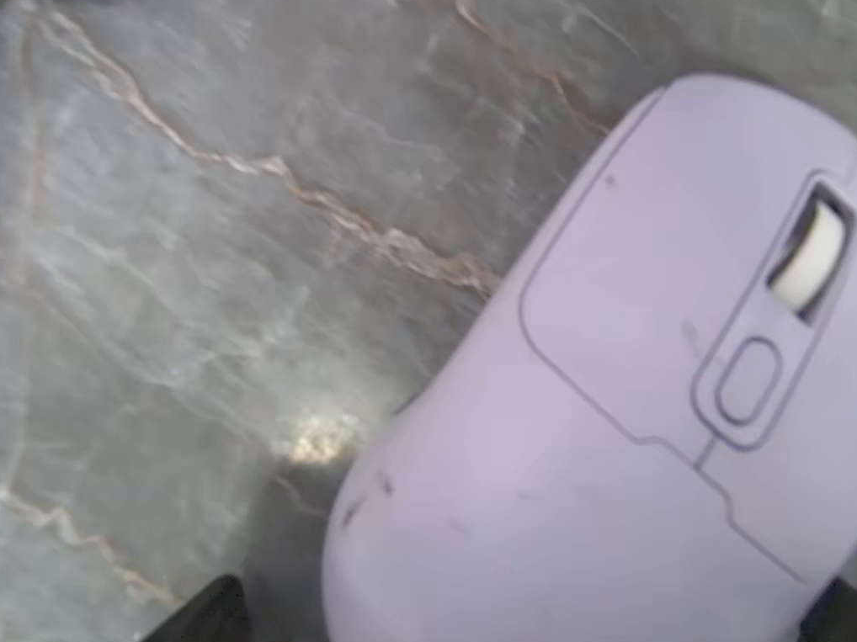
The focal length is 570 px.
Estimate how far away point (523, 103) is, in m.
0.099
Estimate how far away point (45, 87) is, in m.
0.096
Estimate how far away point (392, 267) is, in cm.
9.8
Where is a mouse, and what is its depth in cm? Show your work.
Location: (604, 512)
Opposite edges: (473, 324), (820, 593)
Size in the image = sqrt((820 - 473)**2 + (593 - 324)**2) = 439 px
Actual size ~ 5.4 cm
Depth = focal length * actual size / size in the image = 570 * 5.4 / 439 = 7.0 cm
